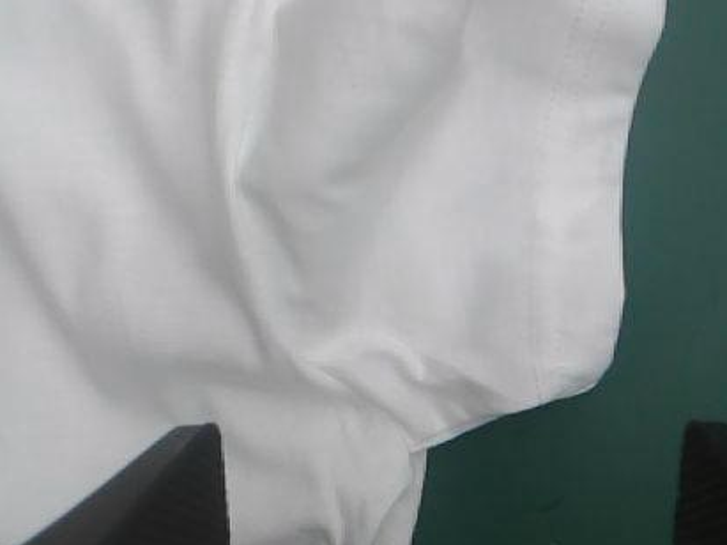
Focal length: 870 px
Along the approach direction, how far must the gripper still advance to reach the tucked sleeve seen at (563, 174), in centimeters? About 11.8 cm.
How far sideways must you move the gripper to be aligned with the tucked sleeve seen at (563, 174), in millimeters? Right: 32 mm.
